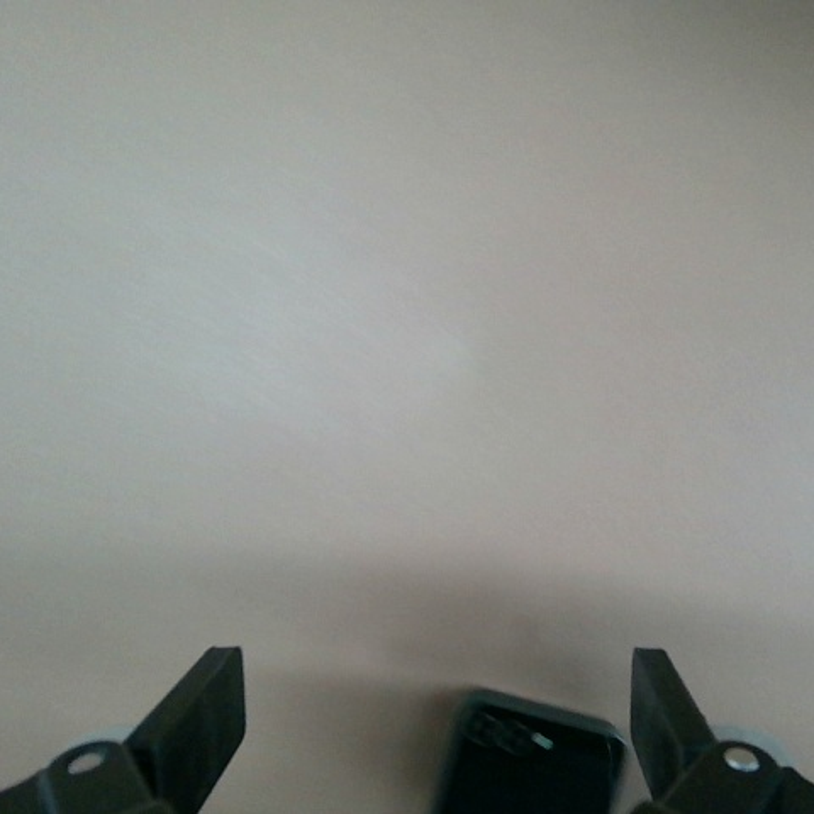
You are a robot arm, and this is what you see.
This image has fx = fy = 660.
Input: Tell the distance of the fingers tips to the black phone. No need to be exact. Write numbers in words.
Output: five inches
